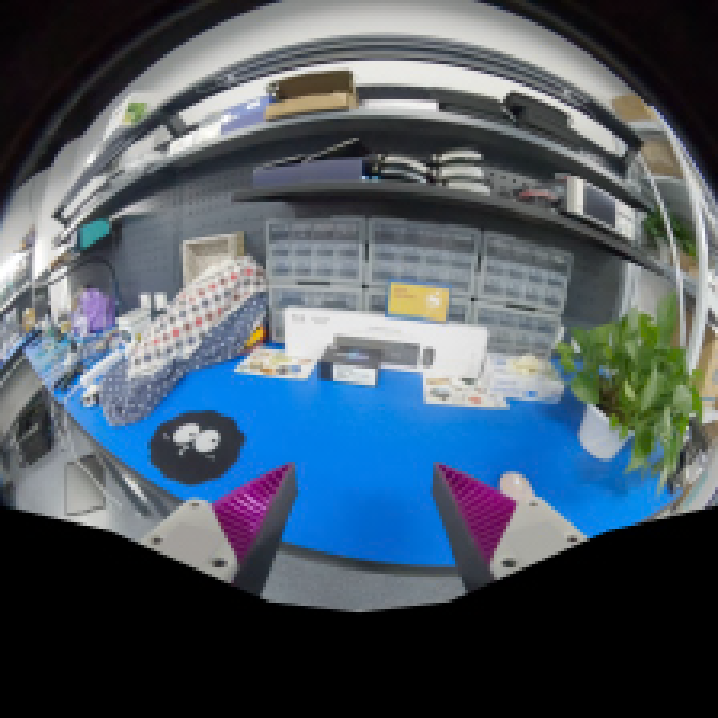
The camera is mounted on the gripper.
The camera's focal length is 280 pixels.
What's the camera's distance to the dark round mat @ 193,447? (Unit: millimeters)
440
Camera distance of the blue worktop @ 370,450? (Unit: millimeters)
480
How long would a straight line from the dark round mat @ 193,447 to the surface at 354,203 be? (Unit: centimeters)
78.8
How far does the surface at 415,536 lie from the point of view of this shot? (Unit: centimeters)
32.3
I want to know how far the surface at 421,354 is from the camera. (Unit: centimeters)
71.1
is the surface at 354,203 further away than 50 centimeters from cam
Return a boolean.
True
